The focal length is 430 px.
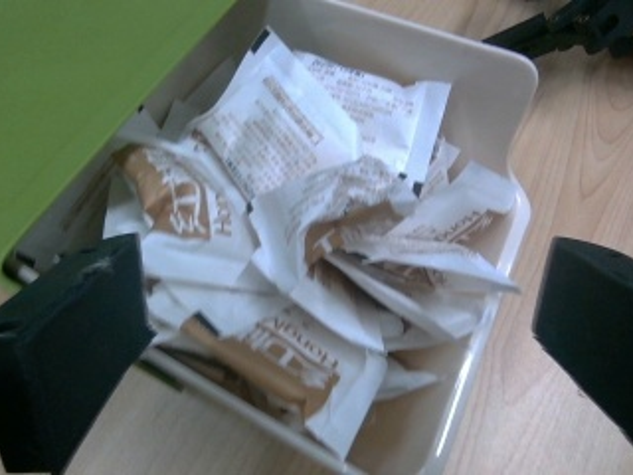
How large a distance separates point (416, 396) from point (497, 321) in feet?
0.27

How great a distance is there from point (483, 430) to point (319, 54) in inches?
6.92

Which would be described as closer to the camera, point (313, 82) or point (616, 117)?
point (313, 82)

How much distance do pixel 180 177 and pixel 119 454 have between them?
142 mm

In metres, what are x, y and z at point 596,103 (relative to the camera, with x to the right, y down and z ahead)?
(0.176, -0.084, 0.275)

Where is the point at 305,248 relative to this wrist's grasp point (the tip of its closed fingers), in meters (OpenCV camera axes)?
(-0.009, -0.004, 0.010)

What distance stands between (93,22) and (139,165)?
0.181ft

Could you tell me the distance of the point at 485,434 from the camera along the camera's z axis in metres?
0.19

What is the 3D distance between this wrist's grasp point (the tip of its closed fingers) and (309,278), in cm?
1.9

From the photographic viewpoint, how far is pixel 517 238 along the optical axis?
173mm

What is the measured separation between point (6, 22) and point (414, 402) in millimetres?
194

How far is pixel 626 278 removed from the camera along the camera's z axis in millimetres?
74

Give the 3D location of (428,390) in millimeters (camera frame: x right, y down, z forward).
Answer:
(39, 54, 151)

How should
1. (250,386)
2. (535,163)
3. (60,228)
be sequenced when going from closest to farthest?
(250,386), (60,228), (535,163)

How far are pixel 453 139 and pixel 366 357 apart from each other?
0.326 ft

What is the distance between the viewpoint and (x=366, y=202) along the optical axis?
0.410 feet

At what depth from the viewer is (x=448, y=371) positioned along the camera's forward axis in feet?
0.49

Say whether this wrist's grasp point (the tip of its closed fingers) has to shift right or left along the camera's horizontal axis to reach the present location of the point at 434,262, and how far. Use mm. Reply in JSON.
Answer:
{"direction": "right", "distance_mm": 33}

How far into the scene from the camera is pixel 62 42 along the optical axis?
0.445 ft

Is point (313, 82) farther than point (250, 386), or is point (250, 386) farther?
point (313, 82)

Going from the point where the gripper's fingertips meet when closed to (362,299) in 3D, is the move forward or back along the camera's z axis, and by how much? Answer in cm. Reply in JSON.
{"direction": "forward", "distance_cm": 2.7}

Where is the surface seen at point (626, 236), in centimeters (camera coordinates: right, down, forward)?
(16.4, -0.1, 23.2)

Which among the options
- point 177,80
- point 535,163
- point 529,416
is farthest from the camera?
point 535,163

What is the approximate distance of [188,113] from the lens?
17.9cm

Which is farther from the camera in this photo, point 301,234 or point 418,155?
point 418,155

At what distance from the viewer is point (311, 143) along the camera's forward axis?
153mm

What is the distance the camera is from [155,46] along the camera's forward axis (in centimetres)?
13.0
